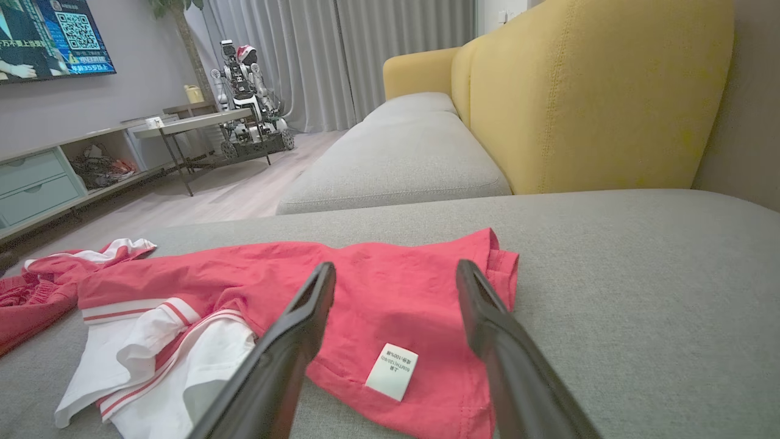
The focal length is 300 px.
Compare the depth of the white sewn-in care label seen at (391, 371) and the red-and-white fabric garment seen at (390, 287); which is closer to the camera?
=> The white sewn-in care label is the nearer one.
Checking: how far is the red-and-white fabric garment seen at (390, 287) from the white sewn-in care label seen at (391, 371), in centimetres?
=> Roughly 6.8cm.
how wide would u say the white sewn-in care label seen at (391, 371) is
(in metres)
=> 0.025m, roughly.
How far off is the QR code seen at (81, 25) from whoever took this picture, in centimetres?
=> About 201.6cm from the camera.
